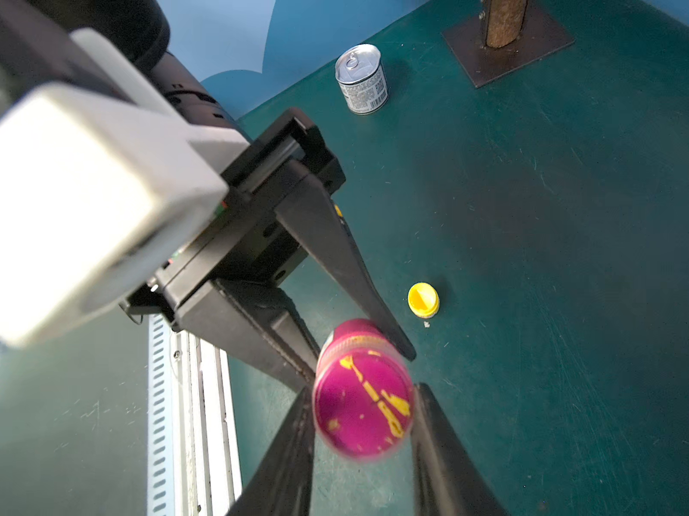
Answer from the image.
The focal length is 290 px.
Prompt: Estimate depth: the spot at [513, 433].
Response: 27.5 cm.

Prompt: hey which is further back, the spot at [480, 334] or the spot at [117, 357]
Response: The spot at [117, 357].

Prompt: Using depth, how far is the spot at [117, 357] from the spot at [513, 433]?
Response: 56.0 cm.

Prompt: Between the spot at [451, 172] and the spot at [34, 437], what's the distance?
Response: 73.4 cm.

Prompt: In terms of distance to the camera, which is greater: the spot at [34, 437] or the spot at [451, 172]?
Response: The spot at [34, 437].

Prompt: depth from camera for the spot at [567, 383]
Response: 27.2 cm.

